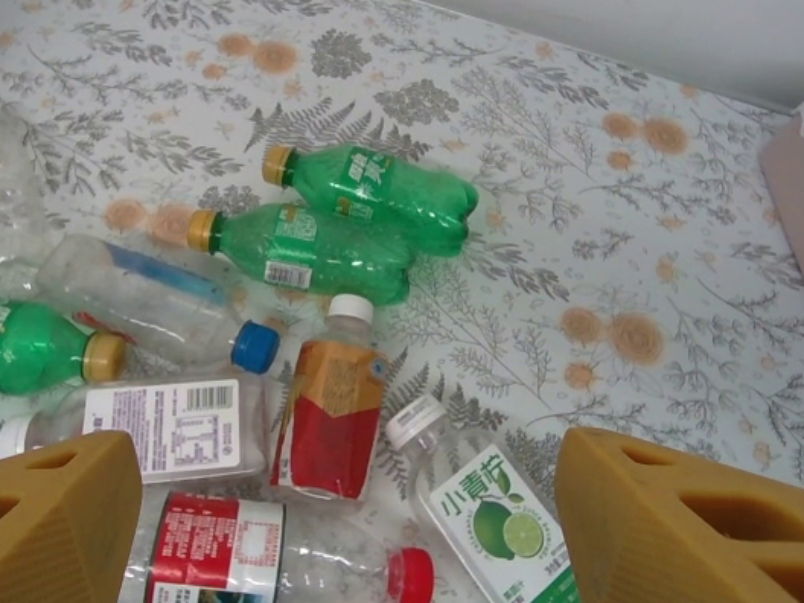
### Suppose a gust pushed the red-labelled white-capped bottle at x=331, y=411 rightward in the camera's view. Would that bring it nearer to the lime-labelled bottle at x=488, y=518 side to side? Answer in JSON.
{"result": "yes"}

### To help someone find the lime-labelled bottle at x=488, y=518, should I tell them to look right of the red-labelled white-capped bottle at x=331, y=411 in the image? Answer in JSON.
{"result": "yes"}

